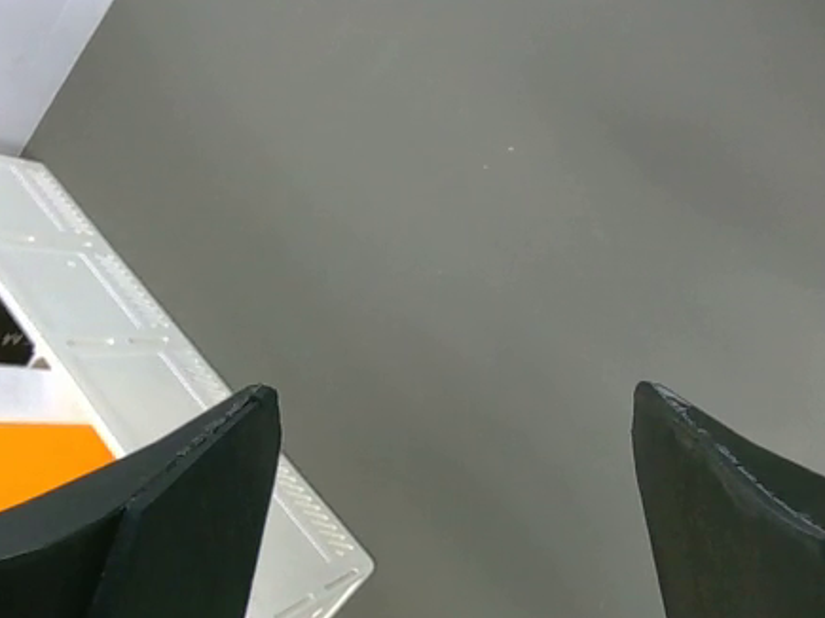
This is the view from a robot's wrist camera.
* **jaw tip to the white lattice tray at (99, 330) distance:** 10.9 inches
